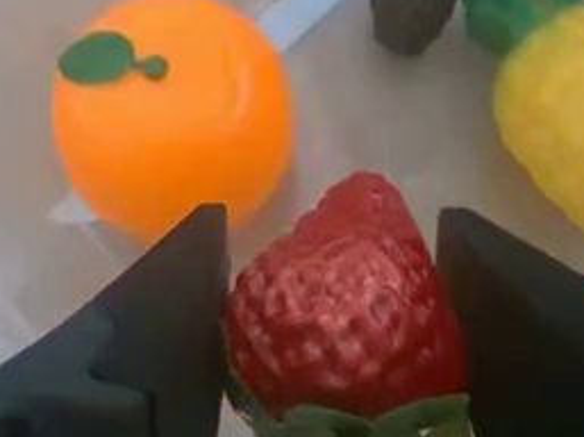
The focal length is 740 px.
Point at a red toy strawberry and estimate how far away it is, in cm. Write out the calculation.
Pixel: (341, 331)
Opposite edges: (233, 372), (464, 354)
Apparent size = sqrt((464 - 233)**2 + (372 - 354)**2) = 232 px
True size ~ 2.7 cm
Depth = focal length * true size / apparent size = 740 * 2.7 / 232 = 8.6 cm
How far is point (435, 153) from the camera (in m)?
0.190
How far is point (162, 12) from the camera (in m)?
0.152
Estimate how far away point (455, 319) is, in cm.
9.1
